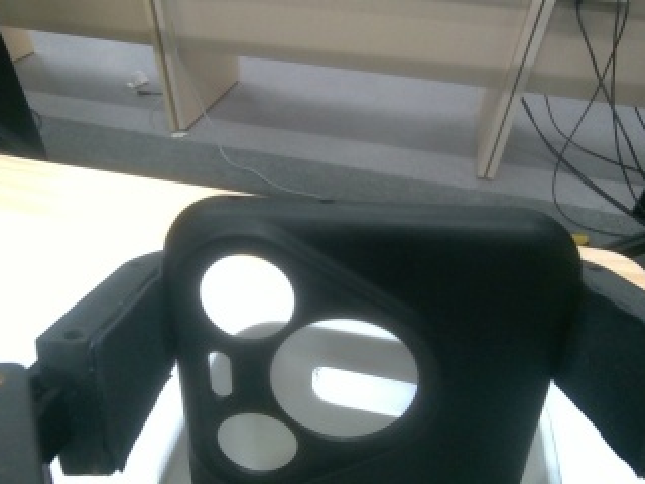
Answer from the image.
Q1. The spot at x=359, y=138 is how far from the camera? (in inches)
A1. 70.4 in

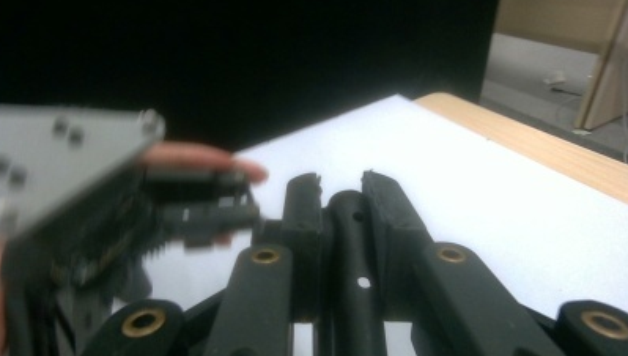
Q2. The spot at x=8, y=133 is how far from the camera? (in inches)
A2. 4.8 in

